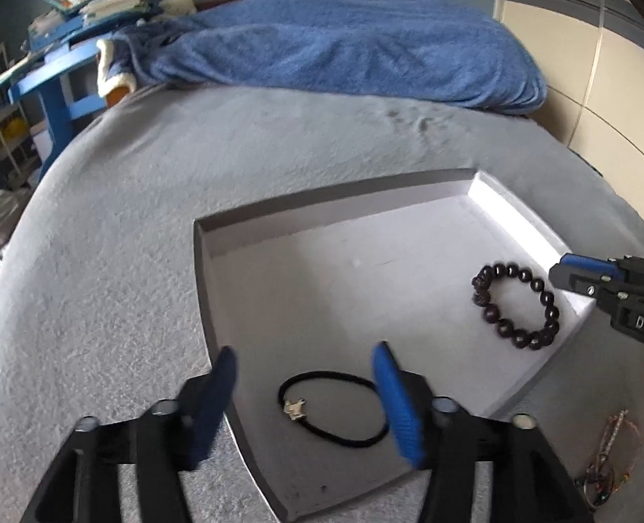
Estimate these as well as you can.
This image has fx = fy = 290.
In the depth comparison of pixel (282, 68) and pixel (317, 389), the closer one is pixel (317, 389).
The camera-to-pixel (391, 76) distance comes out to 646 millimeters.
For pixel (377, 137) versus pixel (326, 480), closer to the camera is pixel (326, 480).
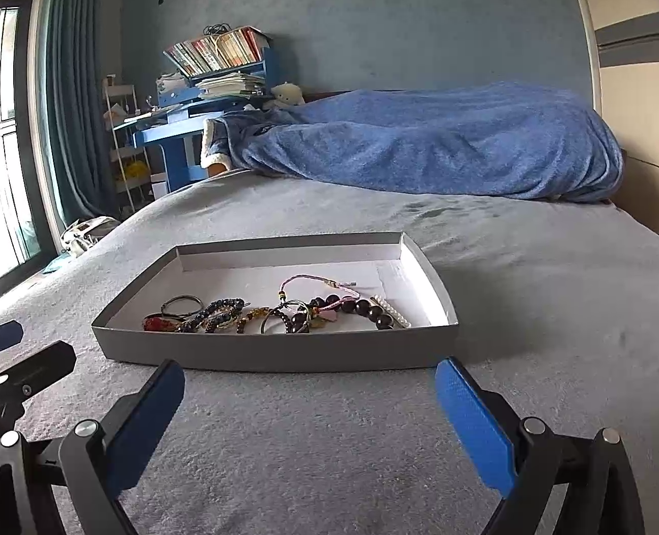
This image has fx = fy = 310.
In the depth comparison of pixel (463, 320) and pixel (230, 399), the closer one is pixel (230, 399).
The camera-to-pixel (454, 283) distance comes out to 327 millimeters.
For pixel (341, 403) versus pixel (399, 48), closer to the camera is pixel (341, 403).
